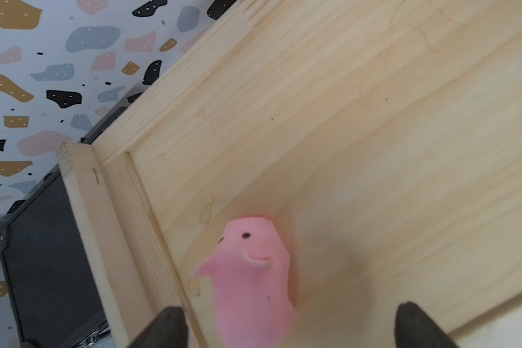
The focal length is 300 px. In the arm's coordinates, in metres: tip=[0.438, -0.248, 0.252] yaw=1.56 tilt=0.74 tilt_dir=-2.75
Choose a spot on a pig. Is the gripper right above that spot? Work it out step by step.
Pig: pixel (253, 283)
Spot straight below the gripper: (315, 296)
Gap right in the image: about -0.018 m
Gap up in the image: about 0.007 m
Image right, in the arm's axes = (cos(yaw), sin(yaw)) = (cos(1.56), sin(1.56)) = (0.011, 1.000)
Image up, in the arm's axes = (-sin(yaw), cos(yaw)) = (-1.000, 0.011)
Move = gap right * image right + gap up * image up = -0.018 * (0.011, 1.000) + 0.007 * (-1.000, 0.011) = (-0.007, -0.018) m
Target = tip + move = (0.438, -0.248) + (-0.007, -0.018) = (0.431, -0.266) m
Distance to move = sqrt((-0.007)^2 + (-0.018)^2) = 0.019 m
Lined up (within 0.02 m)? 0.019 < 0.02, so yes
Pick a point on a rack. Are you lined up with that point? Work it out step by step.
Rack: pixel (469, 104)
Spot straight below the gripper: (315, 296)
Gap right in the image: about 0.062 m
Gap up in the image: about 0.069 m
Image right, in the arm's axes = (cos(yaw), sin(yaw)) = (cos(1.56), sin(1.56)) = (0.011, 1.000)
Image up, in the arm's axes = (-sin(yaw), cos(yaw)) = (-1.000, 0.011)
Move = gap right * image right + gap up * image up = 0.062 * (0.011, 1.000) + 0.069 * (-1.000, 0.011) = (-0.068, 0.063) m
Target = tip + move = (0.438, -0.248) + (-0.068, 0.063) = (0.370, -0.185) m
Distance to move = sqrt((-0.068)^2 + 0.063^2) = 0.093 m
Lined up (within 0.02 m)? 0.093 >= 0.02, so no
